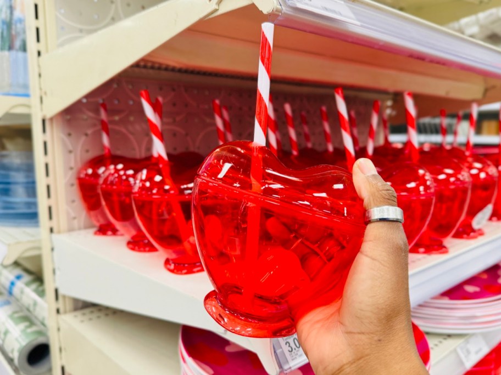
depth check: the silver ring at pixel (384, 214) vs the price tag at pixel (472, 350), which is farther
price tag
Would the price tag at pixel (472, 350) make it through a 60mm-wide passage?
yes
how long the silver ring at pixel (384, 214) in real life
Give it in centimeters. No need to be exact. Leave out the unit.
2
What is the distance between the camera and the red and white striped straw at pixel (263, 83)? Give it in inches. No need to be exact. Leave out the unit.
16
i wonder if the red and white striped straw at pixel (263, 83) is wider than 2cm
no
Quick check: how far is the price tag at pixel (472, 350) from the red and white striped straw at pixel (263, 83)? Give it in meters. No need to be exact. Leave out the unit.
0.46
